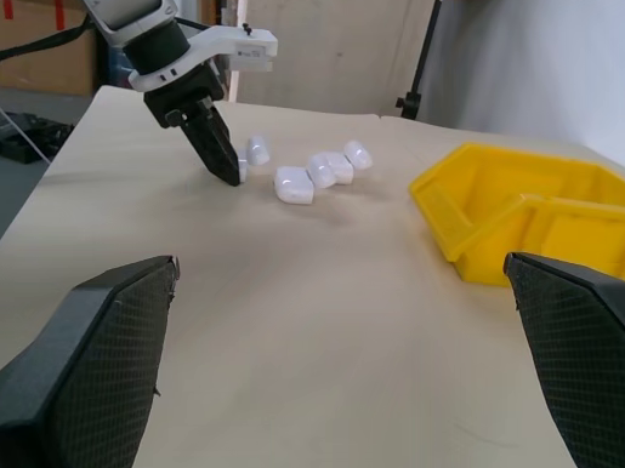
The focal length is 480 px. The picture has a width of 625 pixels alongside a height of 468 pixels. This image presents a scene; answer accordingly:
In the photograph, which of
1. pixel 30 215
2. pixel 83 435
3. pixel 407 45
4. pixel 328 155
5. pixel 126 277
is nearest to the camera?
pixel 83 435

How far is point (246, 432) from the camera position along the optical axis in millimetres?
216

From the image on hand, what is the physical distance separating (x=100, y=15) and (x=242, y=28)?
0.115m

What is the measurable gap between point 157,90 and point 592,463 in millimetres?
385

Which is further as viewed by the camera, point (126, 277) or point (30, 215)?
point (30, 215)

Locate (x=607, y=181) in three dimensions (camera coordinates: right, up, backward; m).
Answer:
(0.276, 0.050, -0.438)

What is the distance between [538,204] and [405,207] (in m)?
0.165

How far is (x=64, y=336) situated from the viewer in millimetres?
65

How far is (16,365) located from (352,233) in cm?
36.0

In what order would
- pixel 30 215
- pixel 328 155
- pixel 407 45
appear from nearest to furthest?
pixel 30 215 < pixel 328 155 < pixel 407 45

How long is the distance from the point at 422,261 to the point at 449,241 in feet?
0.125

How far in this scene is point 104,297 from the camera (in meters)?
0.073

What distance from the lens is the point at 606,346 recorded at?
0.224 feet

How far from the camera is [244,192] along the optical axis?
0.446m

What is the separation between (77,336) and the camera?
0.213 feet

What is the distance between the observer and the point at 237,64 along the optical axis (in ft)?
1.316

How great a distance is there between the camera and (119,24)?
34.5cm

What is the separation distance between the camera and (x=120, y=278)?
8.2cm

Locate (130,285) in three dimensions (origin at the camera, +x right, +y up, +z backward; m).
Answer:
(-0.031, -0.009, -0.080)

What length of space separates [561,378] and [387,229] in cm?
35.1

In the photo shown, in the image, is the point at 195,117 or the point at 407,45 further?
the point at 407,45

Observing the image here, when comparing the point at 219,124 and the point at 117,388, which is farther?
the point at 219,124

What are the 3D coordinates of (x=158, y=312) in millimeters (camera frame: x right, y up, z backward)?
(-30, -15, -92)
